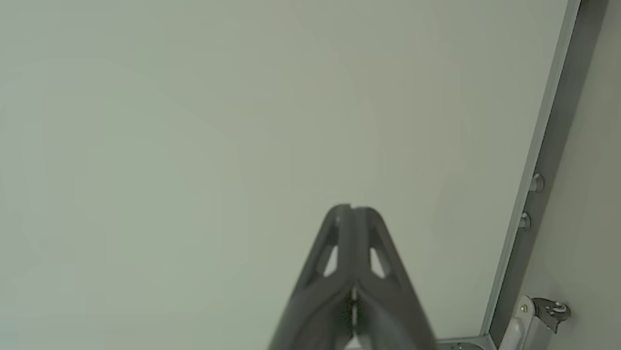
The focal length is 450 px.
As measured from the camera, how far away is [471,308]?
949 millimetres

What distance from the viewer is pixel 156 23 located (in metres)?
0.64

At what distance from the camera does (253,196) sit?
0.79 meters

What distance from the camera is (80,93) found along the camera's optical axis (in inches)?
26.96

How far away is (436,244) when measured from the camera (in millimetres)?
860

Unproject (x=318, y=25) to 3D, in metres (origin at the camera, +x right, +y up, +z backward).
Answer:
(0.012, 0.216, -0.652)

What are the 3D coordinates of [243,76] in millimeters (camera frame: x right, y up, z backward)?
(-100, 149, -684)

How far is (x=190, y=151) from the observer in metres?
0.74

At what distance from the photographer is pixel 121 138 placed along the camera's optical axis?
0.72 metres

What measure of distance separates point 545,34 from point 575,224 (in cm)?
33.6

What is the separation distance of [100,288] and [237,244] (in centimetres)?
28.3

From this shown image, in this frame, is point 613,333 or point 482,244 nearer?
point 613,333

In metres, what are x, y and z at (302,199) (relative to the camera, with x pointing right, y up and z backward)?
(-0.013, -0.044, -0.795)

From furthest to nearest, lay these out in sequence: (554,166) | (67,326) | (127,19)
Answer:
(67,326) → (554,166) → (127,19)

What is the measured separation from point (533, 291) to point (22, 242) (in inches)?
38.91

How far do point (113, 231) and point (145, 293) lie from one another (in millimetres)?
155

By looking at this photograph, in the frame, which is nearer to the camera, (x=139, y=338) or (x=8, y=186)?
(x=8, y=186)

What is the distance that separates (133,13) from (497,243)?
75.1 centimetres

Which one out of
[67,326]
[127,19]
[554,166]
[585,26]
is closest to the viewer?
[127,19]

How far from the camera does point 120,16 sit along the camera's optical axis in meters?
0.64

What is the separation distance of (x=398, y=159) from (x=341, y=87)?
0.537ft

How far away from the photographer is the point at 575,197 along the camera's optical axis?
0.75 meters

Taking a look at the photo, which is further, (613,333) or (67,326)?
(67,326)
